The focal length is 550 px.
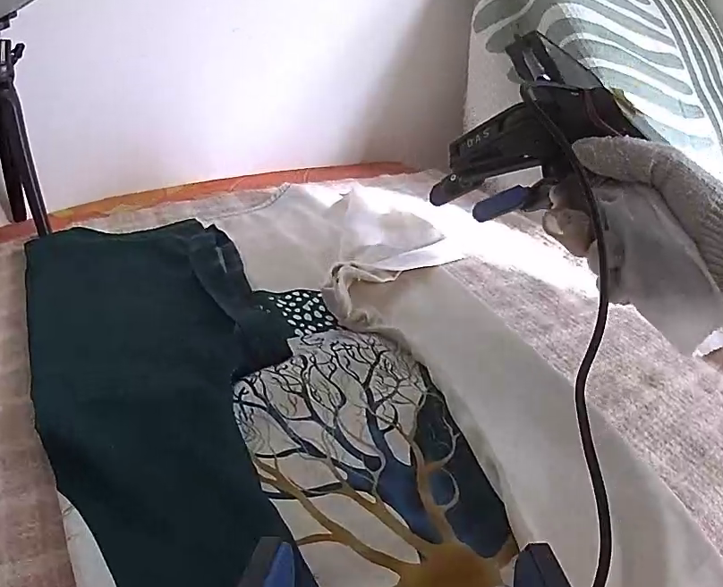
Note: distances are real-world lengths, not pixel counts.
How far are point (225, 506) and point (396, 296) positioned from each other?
223 mm

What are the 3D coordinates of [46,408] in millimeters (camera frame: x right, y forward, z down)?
(-171, 259, 54)

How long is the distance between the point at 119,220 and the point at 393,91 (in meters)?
0.412

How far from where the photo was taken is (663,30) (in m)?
0.715

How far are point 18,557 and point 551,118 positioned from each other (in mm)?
358

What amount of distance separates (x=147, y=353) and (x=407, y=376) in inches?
6.21

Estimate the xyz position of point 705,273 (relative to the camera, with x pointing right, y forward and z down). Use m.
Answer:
(0.172, 0.241, -0.017)

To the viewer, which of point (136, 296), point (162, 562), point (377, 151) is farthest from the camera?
point (377, 151)

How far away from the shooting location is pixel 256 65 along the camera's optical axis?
627mm

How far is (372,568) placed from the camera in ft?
0.677

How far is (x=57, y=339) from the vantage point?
1.064 ft

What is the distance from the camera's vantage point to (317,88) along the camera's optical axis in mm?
683

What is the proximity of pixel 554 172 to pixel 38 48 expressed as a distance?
1.713 ft

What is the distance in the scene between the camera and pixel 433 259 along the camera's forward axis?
471mm

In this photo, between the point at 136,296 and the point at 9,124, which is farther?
the point at 9,124

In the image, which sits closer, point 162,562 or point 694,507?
point 162,562

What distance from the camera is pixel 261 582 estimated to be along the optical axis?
8.7 centimetres

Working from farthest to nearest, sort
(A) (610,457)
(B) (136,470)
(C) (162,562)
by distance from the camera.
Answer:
(A) (610,457) > (B) (136,470) > (C) (162,562)

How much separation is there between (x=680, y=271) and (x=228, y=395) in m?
0.245

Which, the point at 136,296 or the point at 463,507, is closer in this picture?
the point at 463,507

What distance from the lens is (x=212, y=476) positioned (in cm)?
23.5

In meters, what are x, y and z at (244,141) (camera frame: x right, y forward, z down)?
(-0.146, 0.668, -0.195)

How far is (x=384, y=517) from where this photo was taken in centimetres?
22.9
